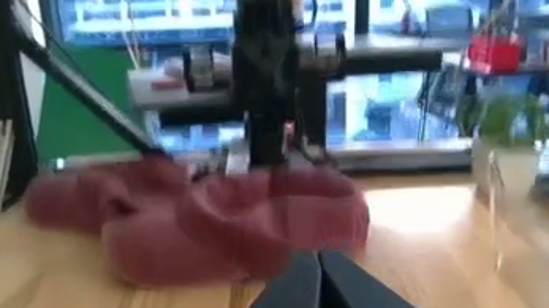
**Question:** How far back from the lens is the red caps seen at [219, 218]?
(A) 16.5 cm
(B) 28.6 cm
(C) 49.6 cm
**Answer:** C

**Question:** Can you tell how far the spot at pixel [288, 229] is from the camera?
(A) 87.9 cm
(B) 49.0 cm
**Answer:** B

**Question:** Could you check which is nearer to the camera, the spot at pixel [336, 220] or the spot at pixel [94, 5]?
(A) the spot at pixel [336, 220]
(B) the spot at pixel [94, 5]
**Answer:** A

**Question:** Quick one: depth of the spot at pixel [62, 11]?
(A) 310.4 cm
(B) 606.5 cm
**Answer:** A

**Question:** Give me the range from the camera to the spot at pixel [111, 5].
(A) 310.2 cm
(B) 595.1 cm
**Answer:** A

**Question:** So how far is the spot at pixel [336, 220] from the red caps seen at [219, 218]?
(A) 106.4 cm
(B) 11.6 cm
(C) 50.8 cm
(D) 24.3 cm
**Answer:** B

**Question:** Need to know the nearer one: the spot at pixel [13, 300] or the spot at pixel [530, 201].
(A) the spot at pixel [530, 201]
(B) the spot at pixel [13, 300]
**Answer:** B

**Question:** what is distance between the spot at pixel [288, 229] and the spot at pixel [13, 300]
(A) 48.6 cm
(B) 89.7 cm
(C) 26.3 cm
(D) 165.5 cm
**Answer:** C

